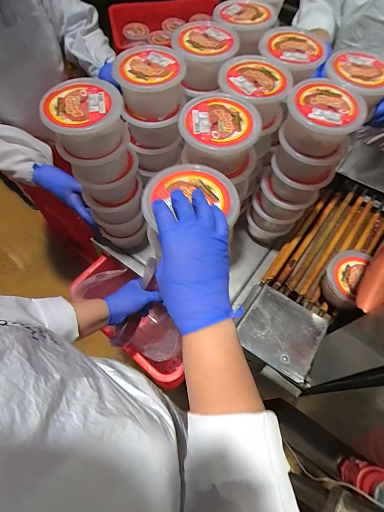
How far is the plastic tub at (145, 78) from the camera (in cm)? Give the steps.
Edge pixels: (150, 45), (150, 120)
Physical size ≈ 13.2 cm
Size in pixels = 120 − 45 = 75 px
Focal length ≈ 300 px
Distance = focal length × physical size ÷ size in pixels = 300 × 13.2 ÷ 75 = 52.8 cm
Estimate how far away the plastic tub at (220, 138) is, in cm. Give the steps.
Edge pixels: (178, 128), (261, 128)
Physical size ≈ 12.9 cm
Size in pixels = 261 − 178 = 83 px
Distance = focal length × physical size ÷ size in pixels = 300 × 12.9 ÷ 83 = 46.6 cm
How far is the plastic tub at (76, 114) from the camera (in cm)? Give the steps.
Edge pixels: (39, 111), (123, 111)
Physical size ≈ 13.2 cm
Size in pixels = 123 − 39 = 84 px
Distance = focal length × physical size ÷ size in pixels = 300 × 13.2 ÷ 84 = 47.1 cm
